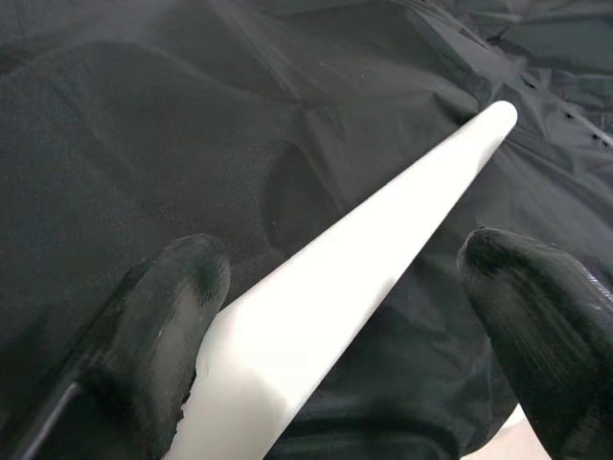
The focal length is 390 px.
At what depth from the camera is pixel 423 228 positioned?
0.165 meters

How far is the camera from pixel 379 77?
27.4 cm

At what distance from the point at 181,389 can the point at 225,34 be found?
23.3 centimetres

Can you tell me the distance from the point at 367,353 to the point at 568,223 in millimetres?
183

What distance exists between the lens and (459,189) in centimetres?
19.7

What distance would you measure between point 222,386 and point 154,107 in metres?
0.141

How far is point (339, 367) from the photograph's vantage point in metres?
0.135

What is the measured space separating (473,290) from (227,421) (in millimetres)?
66

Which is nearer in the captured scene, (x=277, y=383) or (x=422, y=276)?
(x=277, y=383)

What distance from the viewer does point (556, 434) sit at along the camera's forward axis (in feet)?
0.218

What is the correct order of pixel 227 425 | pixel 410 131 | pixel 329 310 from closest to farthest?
pixel 227 425, pixel 329 310, pixel 410 131

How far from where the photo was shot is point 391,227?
15.3cm

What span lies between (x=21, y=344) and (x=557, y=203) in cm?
28.9

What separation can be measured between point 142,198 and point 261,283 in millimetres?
62

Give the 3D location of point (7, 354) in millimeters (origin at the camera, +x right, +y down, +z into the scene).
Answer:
(-81, 33, 103)

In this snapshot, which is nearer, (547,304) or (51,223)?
(547,304)

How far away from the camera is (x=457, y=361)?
15.6 centimetres

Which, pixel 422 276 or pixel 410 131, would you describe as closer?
pixel 422 276

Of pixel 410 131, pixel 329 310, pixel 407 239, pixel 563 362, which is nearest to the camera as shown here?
pixel 563 362

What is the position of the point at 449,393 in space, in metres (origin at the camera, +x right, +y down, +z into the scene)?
(0.052, 0.062, 0.146)

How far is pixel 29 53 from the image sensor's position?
18.0 cm

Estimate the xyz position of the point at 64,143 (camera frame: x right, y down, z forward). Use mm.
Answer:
(-98, -34, 153)

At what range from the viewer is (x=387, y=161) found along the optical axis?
21.5 cm
